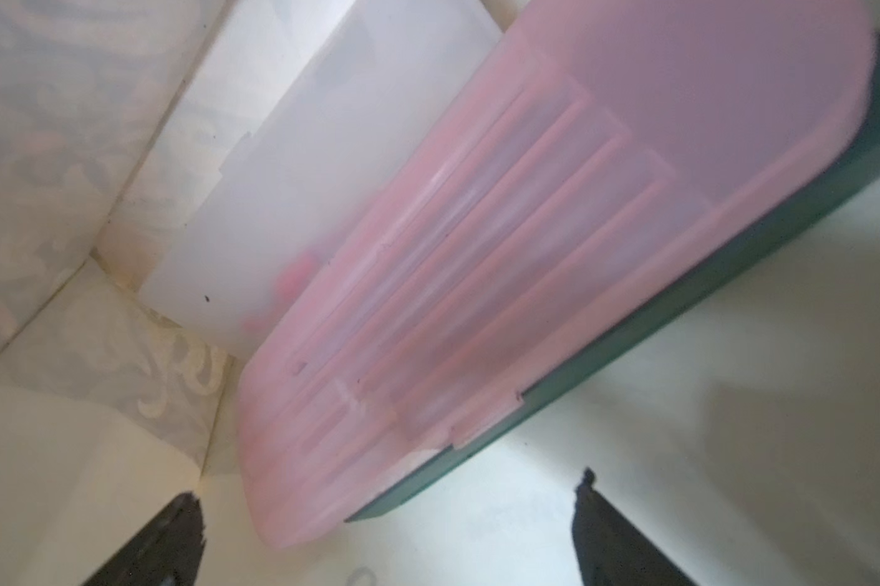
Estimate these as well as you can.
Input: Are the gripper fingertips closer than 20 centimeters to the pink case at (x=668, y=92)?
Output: Yes
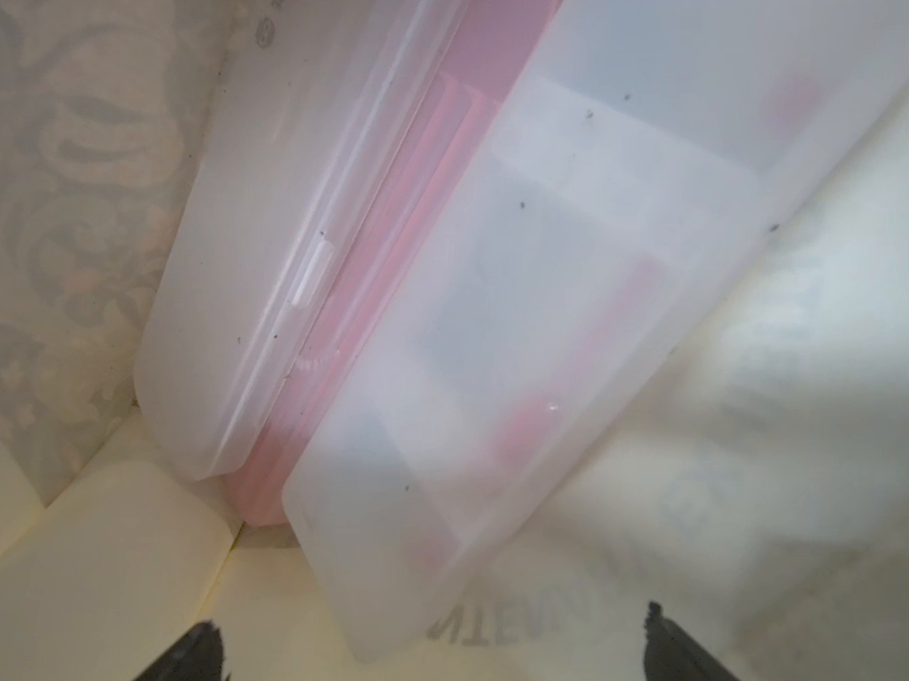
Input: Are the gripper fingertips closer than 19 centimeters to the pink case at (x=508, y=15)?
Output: Yes
